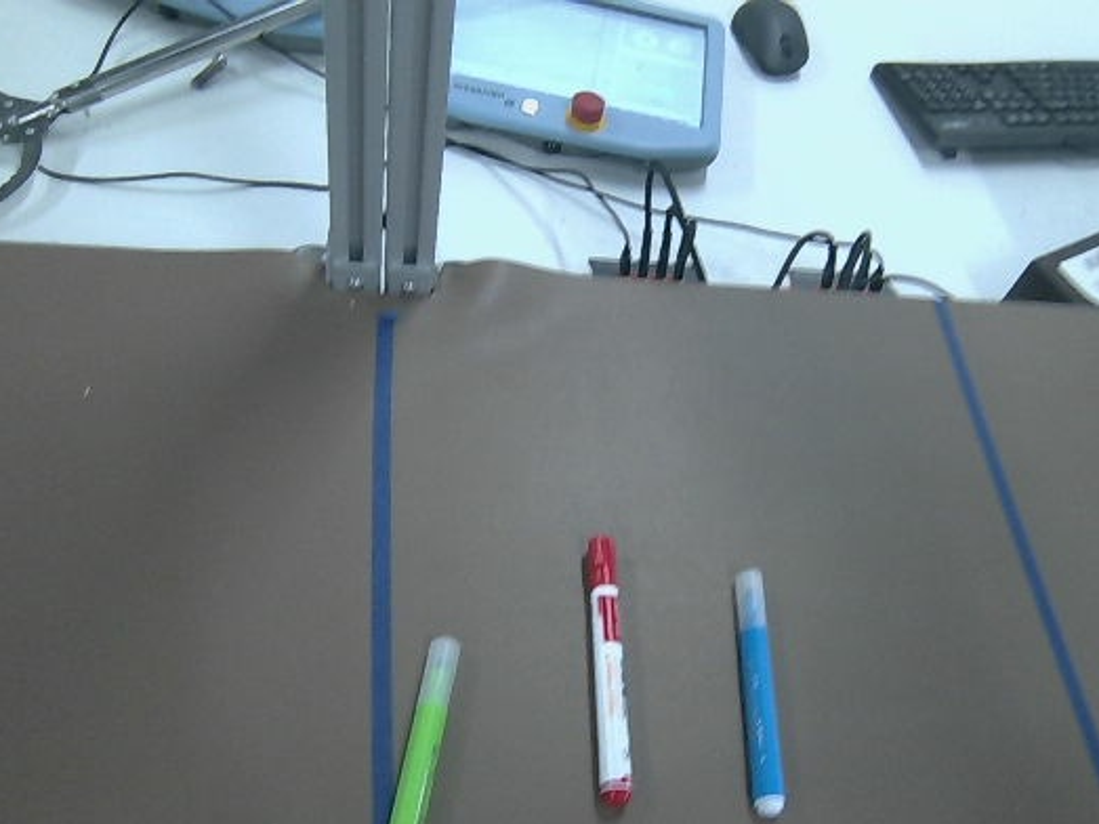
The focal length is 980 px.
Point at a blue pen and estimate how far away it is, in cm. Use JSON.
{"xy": [755, 642], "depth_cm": 55.0}
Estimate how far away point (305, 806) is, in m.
0.461
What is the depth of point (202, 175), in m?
0.811
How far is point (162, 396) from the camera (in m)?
0.570
